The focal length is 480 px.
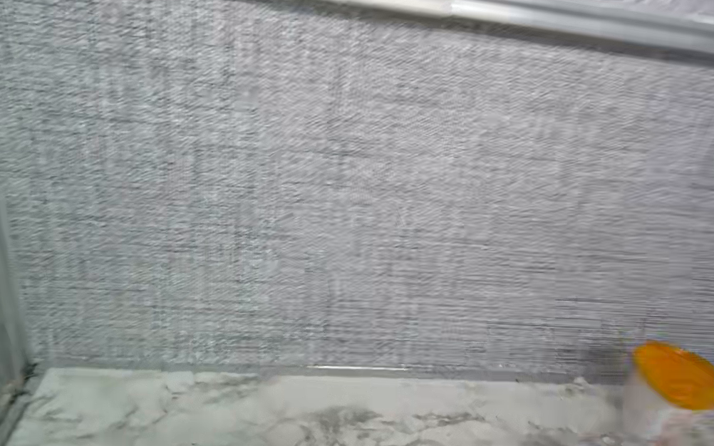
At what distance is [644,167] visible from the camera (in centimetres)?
64.5

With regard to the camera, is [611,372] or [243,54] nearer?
[243,54]

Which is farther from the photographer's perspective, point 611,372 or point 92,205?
point 611,372

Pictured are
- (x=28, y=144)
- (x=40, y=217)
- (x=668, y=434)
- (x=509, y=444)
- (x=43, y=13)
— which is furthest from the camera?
(x=668, y=434)

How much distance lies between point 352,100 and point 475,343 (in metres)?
0.390

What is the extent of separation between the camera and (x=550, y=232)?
2.175ft

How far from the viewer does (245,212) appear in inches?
22.51

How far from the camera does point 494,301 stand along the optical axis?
0.697 m

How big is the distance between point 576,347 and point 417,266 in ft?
0.983

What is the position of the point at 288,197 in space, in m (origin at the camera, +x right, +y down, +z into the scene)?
(-0.084, -0.028, 0.574)

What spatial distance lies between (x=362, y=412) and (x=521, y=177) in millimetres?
344

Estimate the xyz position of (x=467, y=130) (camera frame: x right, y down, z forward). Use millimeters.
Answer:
(127, -102, 580)

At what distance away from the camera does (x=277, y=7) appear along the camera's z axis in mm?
483

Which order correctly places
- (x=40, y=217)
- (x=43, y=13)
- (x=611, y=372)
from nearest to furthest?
(x=43, y=13) → (x=40, y=217) → (x=611, y=372)

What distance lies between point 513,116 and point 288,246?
0.308 metres

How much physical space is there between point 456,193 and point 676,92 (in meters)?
0.280

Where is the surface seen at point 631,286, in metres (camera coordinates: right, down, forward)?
(0.393, 0.087, 0.727)

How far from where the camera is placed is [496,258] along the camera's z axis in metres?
0.667

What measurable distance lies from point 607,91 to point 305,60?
35.7cm

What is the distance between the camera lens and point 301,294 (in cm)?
63.5

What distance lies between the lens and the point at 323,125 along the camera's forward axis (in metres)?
0.545

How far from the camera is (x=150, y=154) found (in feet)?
1.713

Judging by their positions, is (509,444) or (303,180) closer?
(303,180)
